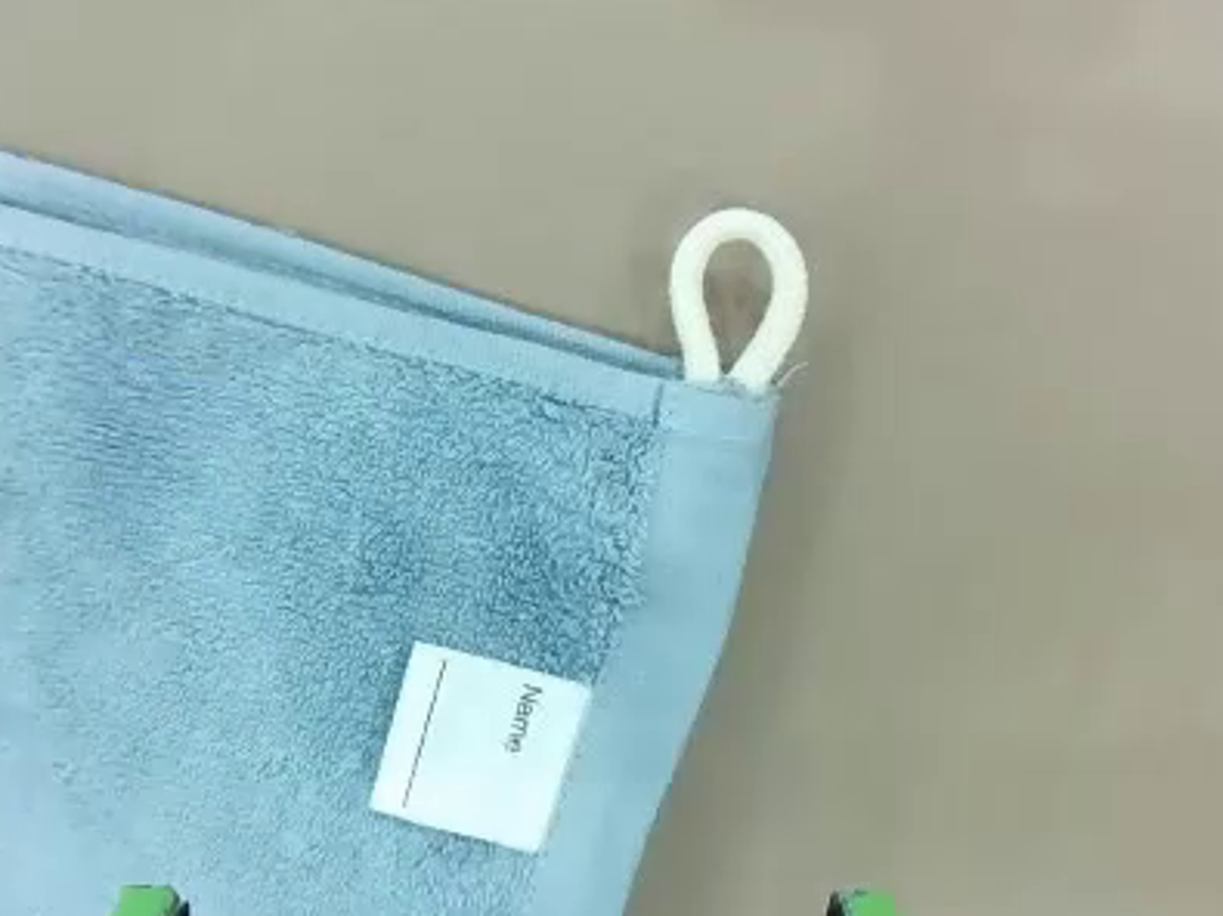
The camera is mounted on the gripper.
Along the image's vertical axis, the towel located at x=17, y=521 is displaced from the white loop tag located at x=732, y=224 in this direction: down.
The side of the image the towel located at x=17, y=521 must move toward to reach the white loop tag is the right.
